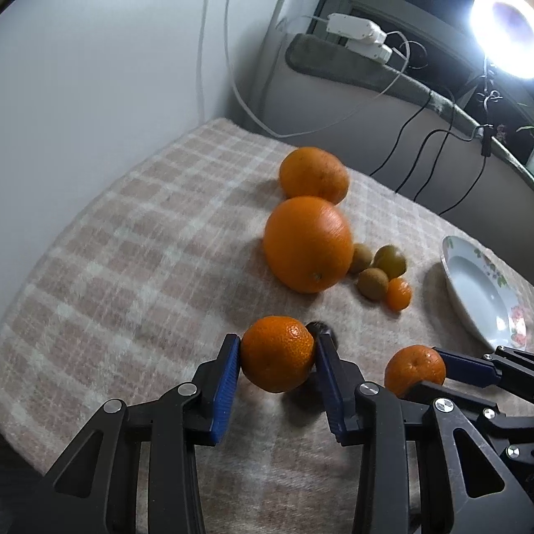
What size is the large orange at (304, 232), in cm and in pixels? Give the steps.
Actual span ≈ 6.6 cm
Edges: (297, 197), (318, 291)
Apparent span = √((318 − 297)² + (291 − 197)²) = 96 px
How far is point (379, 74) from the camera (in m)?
0.339
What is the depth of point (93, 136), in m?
0.155
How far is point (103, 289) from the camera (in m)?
0.142
